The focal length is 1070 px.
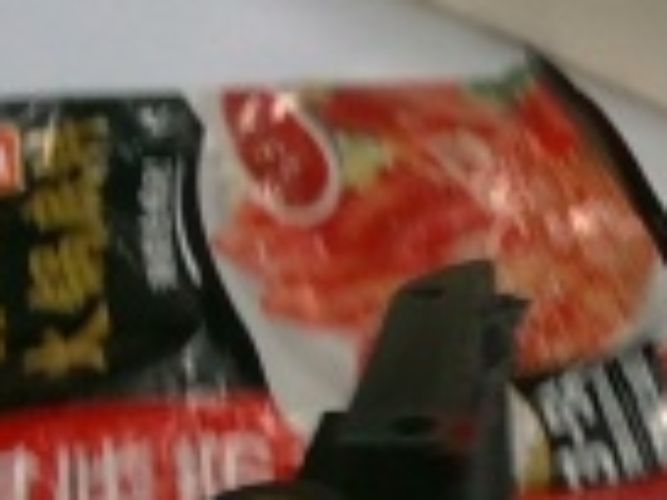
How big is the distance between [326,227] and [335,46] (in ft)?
0.36

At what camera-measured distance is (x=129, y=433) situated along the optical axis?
8.12 inches

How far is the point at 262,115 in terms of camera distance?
27.6cm

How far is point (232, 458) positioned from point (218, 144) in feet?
0.30

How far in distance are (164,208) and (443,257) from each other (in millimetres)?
64

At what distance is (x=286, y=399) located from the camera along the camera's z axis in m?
0.21

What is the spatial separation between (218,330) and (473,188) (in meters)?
0.06

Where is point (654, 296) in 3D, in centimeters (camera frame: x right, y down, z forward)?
(6.8, 1.0, 21.9)

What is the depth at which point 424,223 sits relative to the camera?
0.24 metres

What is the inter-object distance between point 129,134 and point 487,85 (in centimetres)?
8.8

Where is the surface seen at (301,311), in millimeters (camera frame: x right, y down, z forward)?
(-6, 13, 231)

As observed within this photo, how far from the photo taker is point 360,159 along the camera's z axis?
0.26m

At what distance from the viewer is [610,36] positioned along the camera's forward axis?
0.31 metres

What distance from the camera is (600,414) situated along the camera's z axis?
0.20 meters

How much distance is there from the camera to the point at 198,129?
272mm

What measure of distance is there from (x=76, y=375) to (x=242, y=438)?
3.6cm

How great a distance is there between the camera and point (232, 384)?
0.21 meters

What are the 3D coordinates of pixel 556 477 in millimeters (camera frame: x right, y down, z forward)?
(41, 42, 192)
